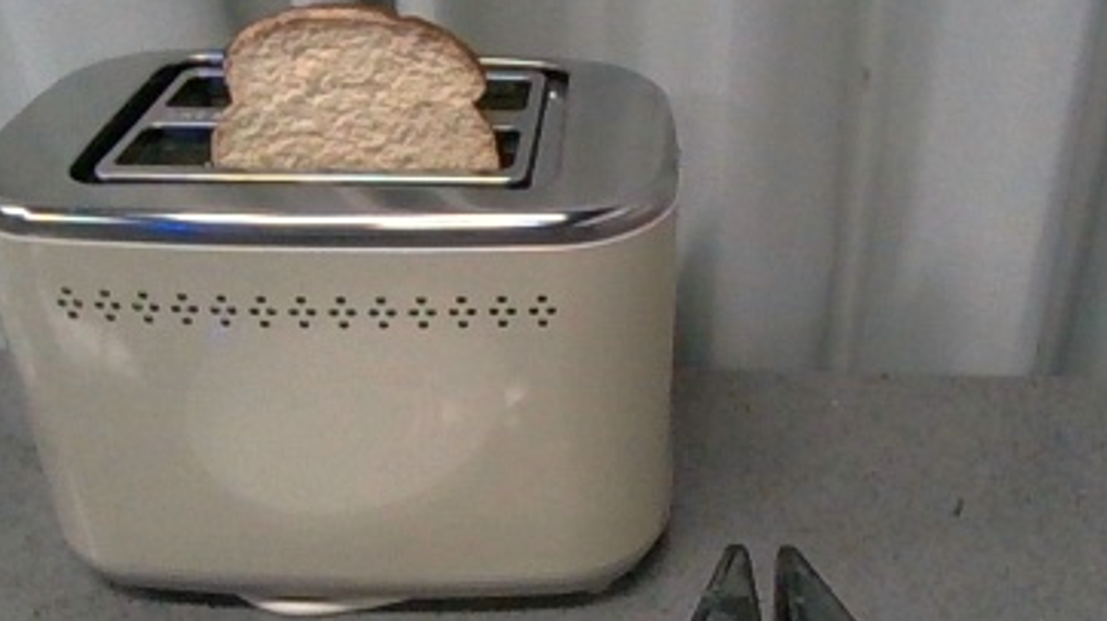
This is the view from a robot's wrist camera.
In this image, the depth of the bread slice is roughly 43.0cm.
